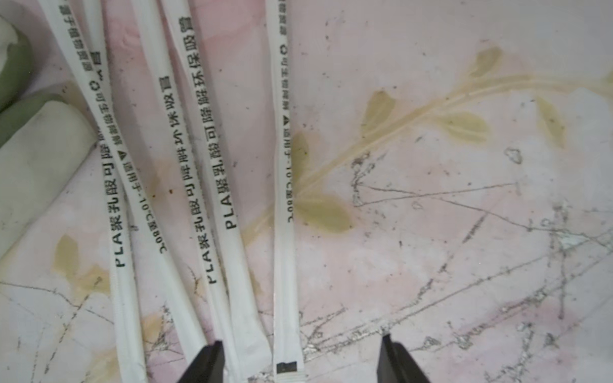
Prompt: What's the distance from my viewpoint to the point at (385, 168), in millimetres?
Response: I'd say 164 millimetres.

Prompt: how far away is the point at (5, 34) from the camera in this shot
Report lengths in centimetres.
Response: Close to 13.6 centimetres.

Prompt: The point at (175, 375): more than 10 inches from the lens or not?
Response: no

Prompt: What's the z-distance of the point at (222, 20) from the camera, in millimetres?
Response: Maybe 152 millimetres.

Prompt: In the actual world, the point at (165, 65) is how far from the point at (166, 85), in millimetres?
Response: My estimate is 9 millimetres.

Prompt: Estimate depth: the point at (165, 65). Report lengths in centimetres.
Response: The depth is 15.3 centimetres.

